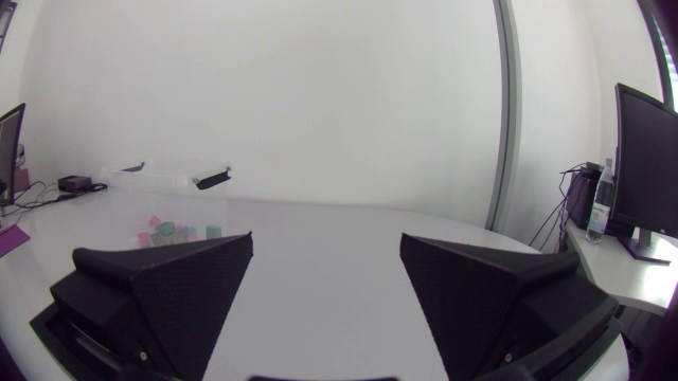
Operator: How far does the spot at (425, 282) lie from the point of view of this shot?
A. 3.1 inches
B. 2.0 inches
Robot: A
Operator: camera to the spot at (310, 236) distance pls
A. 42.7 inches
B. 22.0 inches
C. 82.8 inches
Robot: B
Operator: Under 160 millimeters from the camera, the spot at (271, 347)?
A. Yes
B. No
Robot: B
